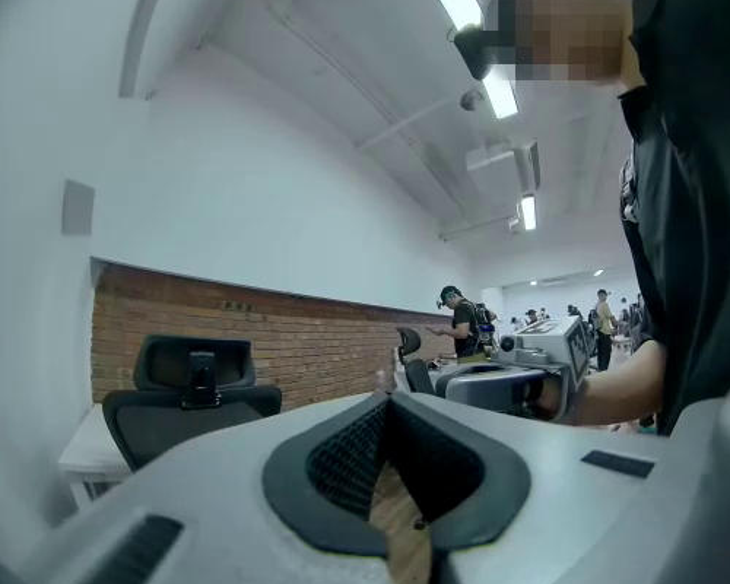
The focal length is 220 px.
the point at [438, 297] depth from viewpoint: 344.1 cm
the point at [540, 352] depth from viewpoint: 18.7 cm
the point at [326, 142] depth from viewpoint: 186.4 cm
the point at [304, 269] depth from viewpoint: 161.0 cm
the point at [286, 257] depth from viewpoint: 150.7 cm
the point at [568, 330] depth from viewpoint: 17.6 cm
